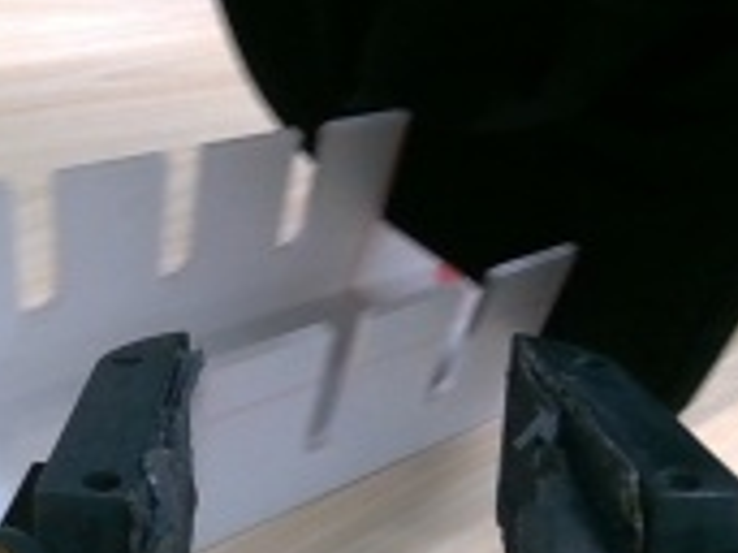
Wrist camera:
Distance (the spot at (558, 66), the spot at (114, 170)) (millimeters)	99
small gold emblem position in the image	not in this picture
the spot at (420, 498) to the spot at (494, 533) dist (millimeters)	21
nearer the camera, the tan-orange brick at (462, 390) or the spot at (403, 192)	tan-orange brick not visible
